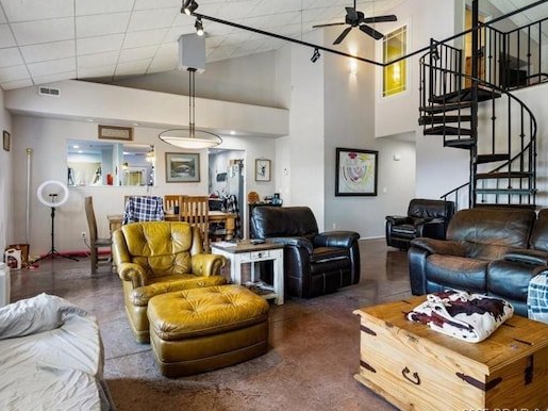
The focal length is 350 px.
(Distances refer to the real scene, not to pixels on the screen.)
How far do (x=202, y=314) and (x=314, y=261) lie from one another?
1760mm

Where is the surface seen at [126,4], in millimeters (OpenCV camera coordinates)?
(-1547, -2099, 3632)

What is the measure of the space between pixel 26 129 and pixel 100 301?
159 inches

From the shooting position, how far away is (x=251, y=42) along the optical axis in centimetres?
703

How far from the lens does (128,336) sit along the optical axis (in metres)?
2.84

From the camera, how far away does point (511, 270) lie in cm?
294

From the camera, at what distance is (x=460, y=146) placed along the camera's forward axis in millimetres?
5298

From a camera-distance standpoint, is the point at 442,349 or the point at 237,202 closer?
the point at 442,349

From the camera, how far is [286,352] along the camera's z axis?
258cm

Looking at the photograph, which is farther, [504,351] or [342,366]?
[342,366]

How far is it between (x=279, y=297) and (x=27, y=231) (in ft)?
16.2

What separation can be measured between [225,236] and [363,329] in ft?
14.2

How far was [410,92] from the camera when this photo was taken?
720 centimetres

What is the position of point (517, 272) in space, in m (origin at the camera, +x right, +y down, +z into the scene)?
(2.00, 0.55, 2.90)

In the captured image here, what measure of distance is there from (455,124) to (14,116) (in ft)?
24.8

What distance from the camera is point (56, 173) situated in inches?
243

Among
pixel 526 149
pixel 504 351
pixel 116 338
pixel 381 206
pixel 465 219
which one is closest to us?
pixel 504 351

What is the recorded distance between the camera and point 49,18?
3.40 meters

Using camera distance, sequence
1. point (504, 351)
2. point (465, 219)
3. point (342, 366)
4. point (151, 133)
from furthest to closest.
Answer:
point (151, 133) → point (465, 219) → point (342, 366) → point (504, 351)

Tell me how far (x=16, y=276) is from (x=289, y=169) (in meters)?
5.45

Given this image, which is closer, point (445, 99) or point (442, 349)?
point (442, 349)

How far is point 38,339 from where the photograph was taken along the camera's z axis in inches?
69.4

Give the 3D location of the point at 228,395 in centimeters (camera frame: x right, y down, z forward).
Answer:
(-26, 110, 205)
